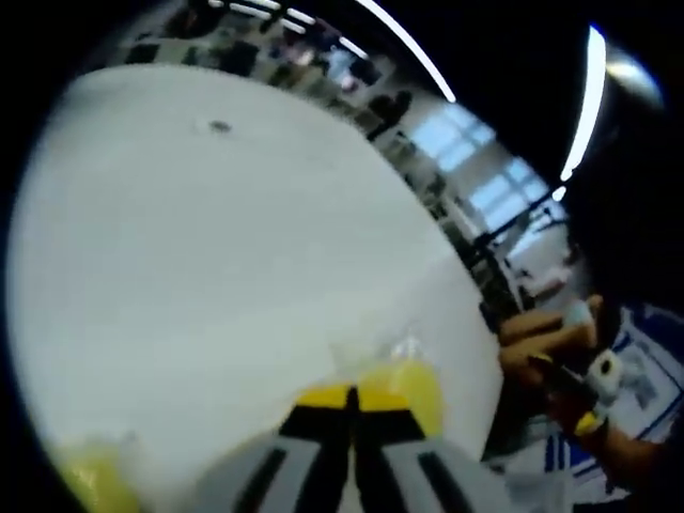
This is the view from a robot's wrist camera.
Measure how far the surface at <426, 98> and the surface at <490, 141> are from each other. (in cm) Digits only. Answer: 179
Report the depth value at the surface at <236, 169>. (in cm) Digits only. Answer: 21
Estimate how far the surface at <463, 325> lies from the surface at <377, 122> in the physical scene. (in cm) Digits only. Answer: 290
